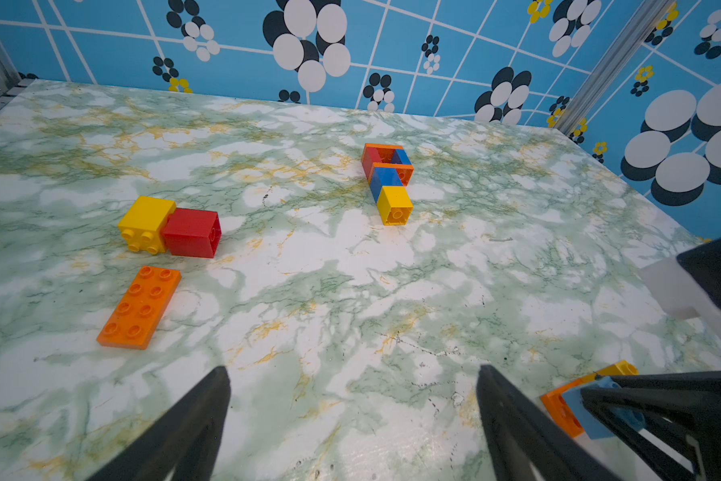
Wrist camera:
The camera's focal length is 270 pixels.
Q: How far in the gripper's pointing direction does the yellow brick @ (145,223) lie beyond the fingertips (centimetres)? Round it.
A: 16 cm along the approach axis.
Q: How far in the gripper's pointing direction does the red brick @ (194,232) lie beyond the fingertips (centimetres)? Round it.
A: 16 cm along the approach axis.
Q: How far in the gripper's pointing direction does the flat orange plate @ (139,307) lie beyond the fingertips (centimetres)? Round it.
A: 11 cm along the approach axis.
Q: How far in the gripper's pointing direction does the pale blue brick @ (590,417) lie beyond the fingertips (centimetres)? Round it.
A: 6 cm along the approach axis.
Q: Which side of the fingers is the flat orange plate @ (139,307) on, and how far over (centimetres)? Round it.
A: Probably 17 cm to the left.
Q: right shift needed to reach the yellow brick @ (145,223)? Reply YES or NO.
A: NO
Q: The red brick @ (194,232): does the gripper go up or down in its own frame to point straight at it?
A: To aim directly at the red brick @ (194,232), the end effector must shift, in its own frame, down.
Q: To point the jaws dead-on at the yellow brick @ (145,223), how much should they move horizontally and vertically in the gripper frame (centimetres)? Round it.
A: Go 19 cm to the left and 2 cm down.
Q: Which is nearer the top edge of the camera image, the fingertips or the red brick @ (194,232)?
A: The red brick @ (194,232) is closer to the top edge than the fingertips.
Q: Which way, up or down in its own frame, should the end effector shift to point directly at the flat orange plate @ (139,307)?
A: It's down.
